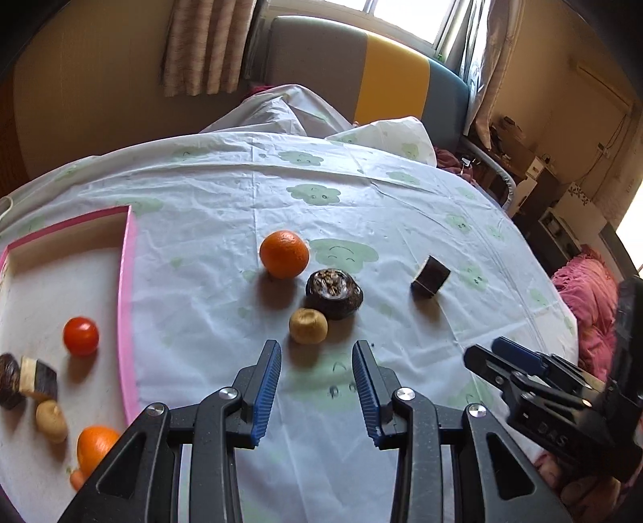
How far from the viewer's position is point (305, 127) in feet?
2.042

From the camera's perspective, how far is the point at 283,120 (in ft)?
1.547

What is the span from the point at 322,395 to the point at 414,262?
0.174 metres

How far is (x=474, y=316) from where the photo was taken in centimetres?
22.7

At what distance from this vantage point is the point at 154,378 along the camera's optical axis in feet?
0.411

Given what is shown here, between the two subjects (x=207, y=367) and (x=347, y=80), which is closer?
(x=207, y=367)

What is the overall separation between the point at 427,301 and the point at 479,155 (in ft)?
4.559

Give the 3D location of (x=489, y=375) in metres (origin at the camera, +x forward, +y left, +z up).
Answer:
(0.124, -0.114, -0.062)

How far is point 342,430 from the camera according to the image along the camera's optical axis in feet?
0.447

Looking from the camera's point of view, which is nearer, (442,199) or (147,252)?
(147,252)

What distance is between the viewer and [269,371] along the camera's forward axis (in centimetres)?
9.4

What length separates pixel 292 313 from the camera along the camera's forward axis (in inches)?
7.21

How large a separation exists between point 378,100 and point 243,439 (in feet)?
3.868

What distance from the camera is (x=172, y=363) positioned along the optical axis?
13.6 cm

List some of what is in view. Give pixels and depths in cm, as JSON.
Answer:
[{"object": "wrinkled dark fruit", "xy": [334, 293], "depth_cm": 17.8}]

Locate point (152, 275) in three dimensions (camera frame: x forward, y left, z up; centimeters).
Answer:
(17.0, 13.4, 0.5)

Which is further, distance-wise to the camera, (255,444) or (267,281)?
(267,281)

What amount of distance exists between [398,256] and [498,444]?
0.223 meters
